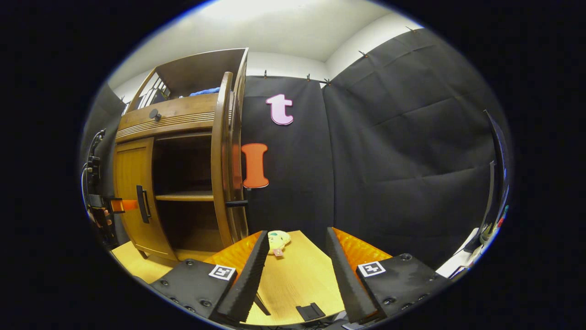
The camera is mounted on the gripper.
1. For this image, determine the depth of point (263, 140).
100.3 cm
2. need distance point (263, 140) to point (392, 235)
107.7 cm
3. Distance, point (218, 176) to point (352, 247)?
15.4 cm
